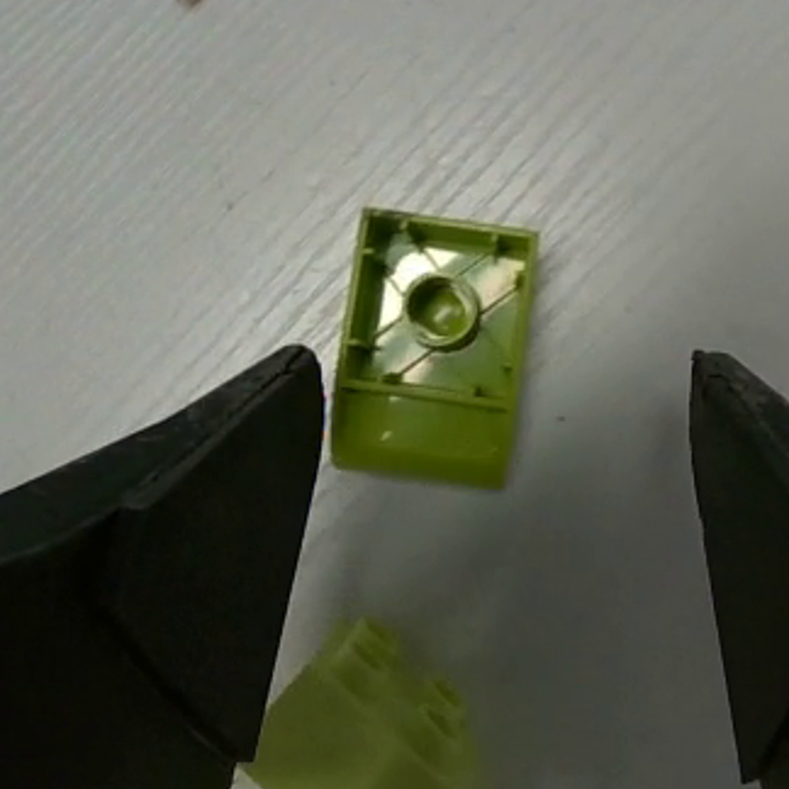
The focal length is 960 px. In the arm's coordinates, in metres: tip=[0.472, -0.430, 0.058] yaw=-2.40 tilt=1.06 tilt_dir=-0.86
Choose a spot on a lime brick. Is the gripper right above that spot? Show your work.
Lime brick: at (434, 342)
Spot straight below the gripper: (502, 379)
Gap right in the picture ≈ -0.012 m
Gap up in the picture ≈ 0.007 m
Picture right, in the arm's axes = (cos(yaw), sin(yaw)) = (cos(-2.40), sin(-2.40)) = (-0.737, -0.675)
Picture up, in the arm's axes = (-sin(yaw), cos(yaw)) = (0.675, -0.737)
Move = gap right * picture right + gap up * picture up = -0.012 * (-0.737, -0.675) + 0.007 * (0.675, -0.737) = (0.014, 0.003) m
Goal = tip + move = (0.472, -0.430) + (0.014, 0.003) = (0.486, -0.427) m
Length of the move = sqrt(0.014^2 + 0.003^2) = 0.014 m
Lined up (within 0.02 m)? 0.014 < 0.02, so yes
